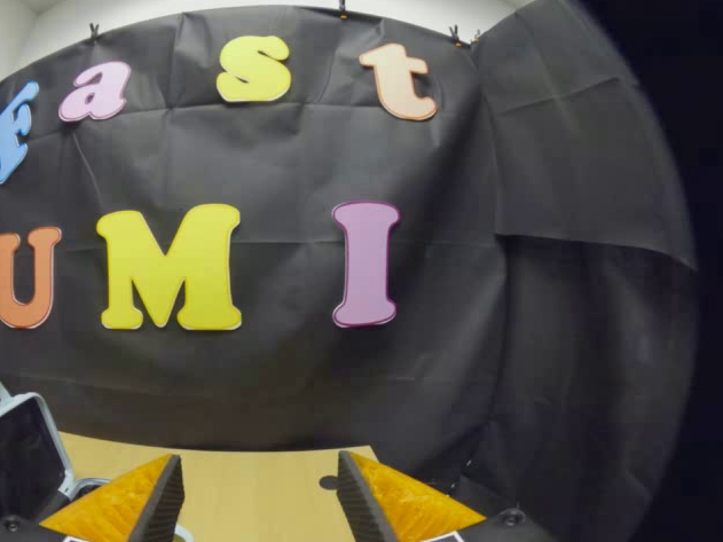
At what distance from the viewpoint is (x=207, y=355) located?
30.97 inches

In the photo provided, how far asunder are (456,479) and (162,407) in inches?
36.29

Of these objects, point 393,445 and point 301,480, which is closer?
point 301,480

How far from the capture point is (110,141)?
28.53 inches

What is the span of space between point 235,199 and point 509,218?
0.73m

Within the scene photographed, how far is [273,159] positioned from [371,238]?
30.2cm

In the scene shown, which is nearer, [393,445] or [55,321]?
[55,321]

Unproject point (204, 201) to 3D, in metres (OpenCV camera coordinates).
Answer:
(-0.336, -0.189, 0.780)

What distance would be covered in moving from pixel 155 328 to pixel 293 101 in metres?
0.71

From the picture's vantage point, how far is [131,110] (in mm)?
741

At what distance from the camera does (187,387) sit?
2.566ft

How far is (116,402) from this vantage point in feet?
2.43

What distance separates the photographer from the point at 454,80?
3.205ft

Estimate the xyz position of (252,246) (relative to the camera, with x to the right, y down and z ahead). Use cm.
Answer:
(-23.5, -6.5, 80.7)

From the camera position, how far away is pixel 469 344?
96.9cm

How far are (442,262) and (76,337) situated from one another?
0.96 metres

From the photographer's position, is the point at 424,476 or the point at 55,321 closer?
the point at 55,321

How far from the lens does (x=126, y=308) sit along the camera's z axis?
0.74 meters

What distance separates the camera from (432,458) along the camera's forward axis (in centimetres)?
95.9

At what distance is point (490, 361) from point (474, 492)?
486mm

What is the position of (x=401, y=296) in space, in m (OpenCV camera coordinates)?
(0.099, 0.065, 0.915)
